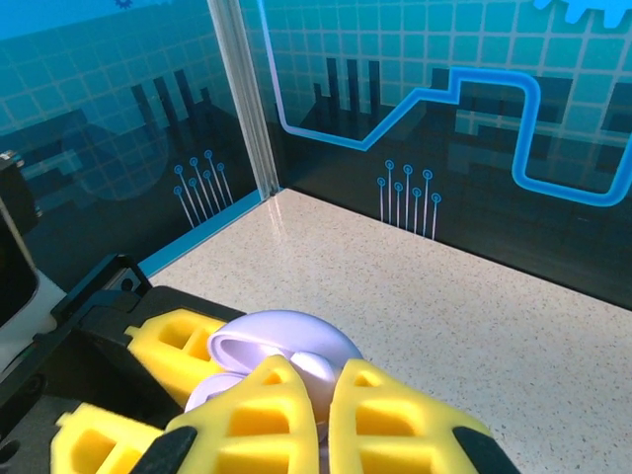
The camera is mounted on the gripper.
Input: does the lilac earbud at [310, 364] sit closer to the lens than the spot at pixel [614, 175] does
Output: yes
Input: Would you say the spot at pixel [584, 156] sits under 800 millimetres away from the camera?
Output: yes
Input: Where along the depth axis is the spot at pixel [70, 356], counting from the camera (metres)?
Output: Looks like 0.124 metres.
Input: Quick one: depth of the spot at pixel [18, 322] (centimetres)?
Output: Roughly 12.0 centimetres.
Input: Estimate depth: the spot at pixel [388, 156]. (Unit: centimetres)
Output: Roughly 67.1 centimetres from the viewpoint.
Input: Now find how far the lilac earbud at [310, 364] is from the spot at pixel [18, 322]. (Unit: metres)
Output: The distance is about 0.098 metres.
